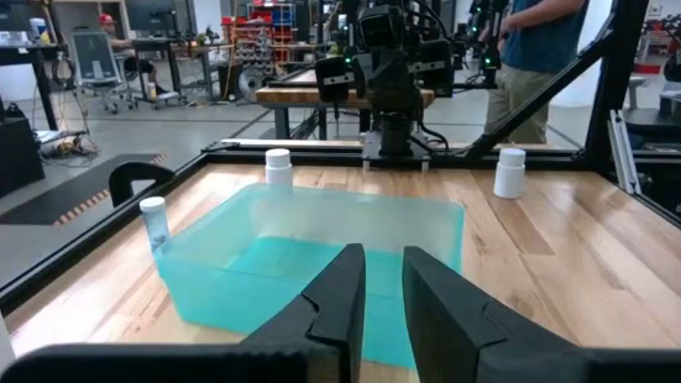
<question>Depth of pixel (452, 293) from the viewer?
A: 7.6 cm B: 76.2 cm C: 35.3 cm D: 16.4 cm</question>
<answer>A</answer>
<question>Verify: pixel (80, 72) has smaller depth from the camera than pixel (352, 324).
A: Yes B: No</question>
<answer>B</answer>
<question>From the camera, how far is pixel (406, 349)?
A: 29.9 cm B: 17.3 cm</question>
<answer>A</answer>
